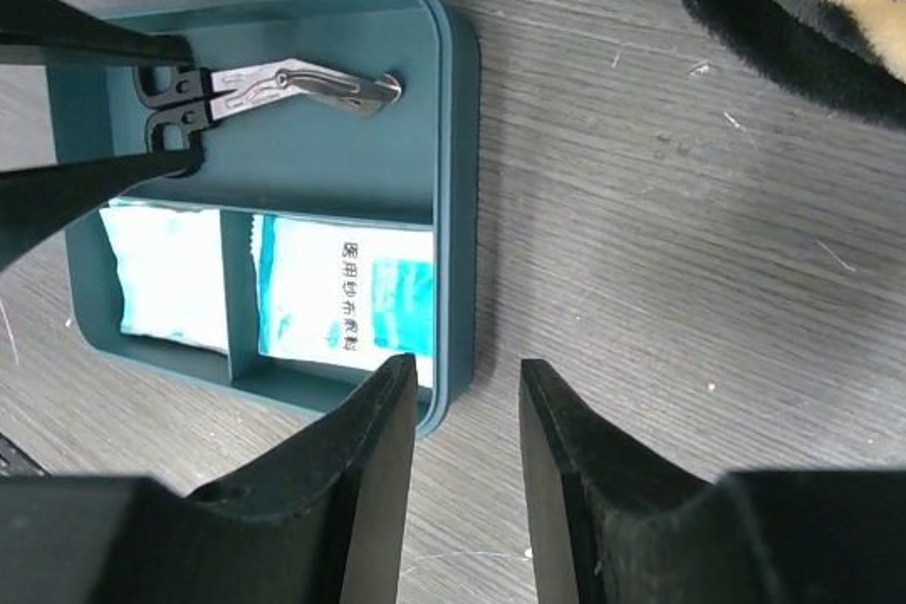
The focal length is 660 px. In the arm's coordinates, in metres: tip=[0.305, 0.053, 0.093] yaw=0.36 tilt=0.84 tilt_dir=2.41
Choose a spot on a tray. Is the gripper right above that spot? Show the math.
Tray: at (292, 158)
Going straight down, the gripper lands at: (583, 312)
Error right in the image ≈ -0.124 m
Error up in the image ≈ 0.055 m
Image right, in the arm's axes = (cos(yaw), sin(yaw)) = (cos(0.36), sin(0.36)) = (0.936, 0.352)
Image up, in the arm's axes = (-sin(yaw), cos(yaw)) = (-0.352, 0.936)
Move = error right · image right + error up · image up = -0.124 · (0.936, 0.352) + 0.055 · (-0.352, 0.936) = (-0.135, 0.008) m
New position = tip + move = (0.305, 0.053) + (-0.135, 0.008) = (0.170, 0.061) m
Length of the move = √((-0.135)² + 0.008²) = 0.135 m
Lined up (within 0.02 m)? 0.135 ≥ 0.02, so no
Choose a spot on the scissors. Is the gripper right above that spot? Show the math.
Scissors: at (203, 96)
Going straight down, the gripper lands at: (583, 312)
Error right in the image ≈ -0.169 m
Error up in the image ≈ 0.083 m
Image right, in the arm's axes = (cos(yaw), sin(yaw)) = (cos(0.36), sin(0.36)) = (0.936, 0.352)
Image up, in the arm's axes = (-sin(yaw), cos(yaw)) = (-0.352, 0.936)
Move = error right · image right + error up · image up = -0.169 · (0.936, 0.352) + 0.083 · (-0.352, 0.936) = (-0.187, 0.018) m
New position = tip + move = (0.305, 0.053) + (-0.187, 0.018) = (0.118, 0.071) m
Length of the move = √((-0.187)² + 0.018²) = 0.188 m
Lined up (within 0.02 m)? 0.188 ≥ 0.02, so no
